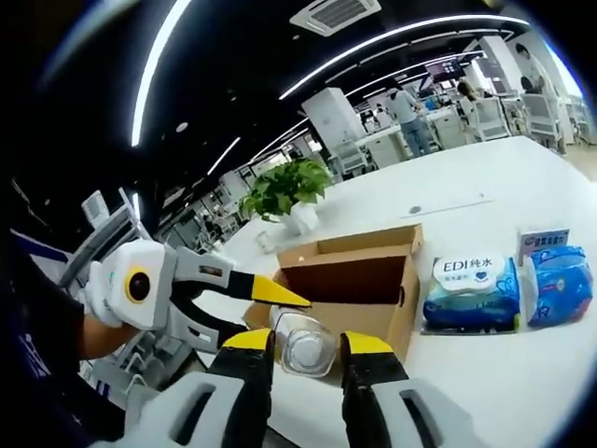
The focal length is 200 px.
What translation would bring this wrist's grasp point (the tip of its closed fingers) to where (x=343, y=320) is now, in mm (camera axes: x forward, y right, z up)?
(209, 53, -91)

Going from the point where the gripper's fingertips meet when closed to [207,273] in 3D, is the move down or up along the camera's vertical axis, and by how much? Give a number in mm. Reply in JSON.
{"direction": "up", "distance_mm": 28}

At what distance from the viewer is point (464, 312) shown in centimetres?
18.2

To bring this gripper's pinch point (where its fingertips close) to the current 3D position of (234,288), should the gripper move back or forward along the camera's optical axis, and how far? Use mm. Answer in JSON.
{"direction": "forward", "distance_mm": 21}

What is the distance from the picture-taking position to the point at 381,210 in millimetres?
617

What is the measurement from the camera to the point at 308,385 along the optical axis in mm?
254

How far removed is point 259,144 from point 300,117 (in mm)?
1446

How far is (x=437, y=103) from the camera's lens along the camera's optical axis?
3174mm

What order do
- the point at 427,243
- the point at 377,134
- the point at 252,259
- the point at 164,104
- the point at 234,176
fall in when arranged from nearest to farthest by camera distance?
the point at 427,243 < the point at 252,259 < the point at 164,104 < the point at 377,134 < the point at 234,176

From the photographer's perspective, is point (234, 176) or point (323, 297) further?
point (234, 176)

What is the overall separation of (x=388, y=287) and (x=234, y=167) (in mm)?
5948

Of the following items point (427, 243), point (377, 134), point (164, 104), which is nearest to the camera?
point (427, 243)

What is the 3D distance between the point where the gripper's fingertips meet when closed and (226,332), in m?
0.085

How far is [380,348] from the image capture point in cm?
8.2

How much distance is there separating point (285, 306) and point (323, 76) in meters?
5.346

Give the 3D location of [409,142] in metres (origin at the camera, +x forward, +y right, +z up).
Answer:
(2.238, 1.394, 1.366)

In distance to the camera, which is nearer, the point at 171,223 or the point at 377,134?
the point at 377,134

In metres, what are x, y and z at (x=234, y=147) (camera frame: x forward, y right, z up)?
(4.805, -2.065, 2.595)

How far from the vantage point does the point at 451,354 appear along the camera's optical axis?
0.174 m

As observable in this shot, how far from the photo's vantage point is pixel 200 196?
5334mm

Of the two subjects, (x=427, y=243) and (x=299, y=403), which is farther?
(x=427, y=243)

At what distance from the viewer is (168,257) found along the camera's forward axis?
136 millimetres

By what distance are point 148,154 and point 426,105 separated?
623.5 centimetres

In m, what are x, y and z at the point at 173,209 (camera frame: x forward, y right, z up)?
(4.974, -4.116, 0.957)

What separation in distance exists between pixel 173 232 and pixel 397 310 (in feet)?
20.870

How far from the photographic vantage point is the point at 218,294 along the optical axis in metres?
0.776

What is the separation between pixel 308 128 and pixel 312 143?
0.494m
